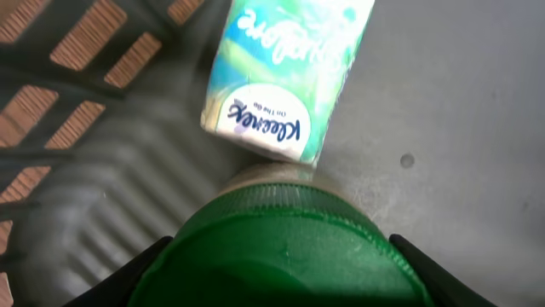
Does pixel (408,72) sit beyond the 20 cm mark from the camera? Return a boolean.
False

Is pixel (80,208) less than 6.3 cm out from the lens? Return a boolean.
False

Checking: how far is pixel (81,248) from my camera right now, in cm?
14.2 cm.

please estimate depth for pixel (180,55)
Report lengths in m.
0.126 m.

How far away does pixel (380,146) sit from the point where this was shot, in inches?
5.3 in.

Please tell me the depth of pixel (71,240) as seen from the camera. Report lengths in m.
0.142 m.

